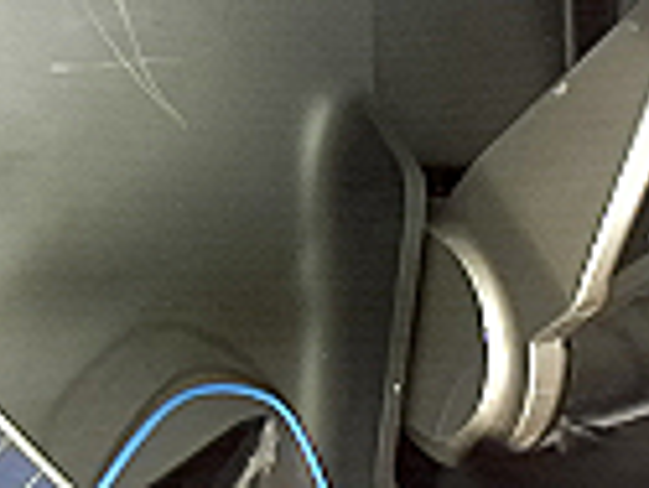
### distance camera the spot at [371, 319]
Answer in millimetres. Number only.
220

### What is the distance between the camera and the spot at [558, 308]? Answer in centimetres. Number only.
16.7

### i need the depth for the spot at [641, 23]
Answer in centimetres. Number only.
15.5

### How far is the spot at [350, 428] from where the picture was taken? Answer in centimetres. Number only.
23.3

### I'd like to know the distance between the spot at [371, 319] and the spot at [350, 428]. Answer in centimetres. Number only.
5.9

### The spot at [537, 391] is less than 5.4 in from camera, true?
no

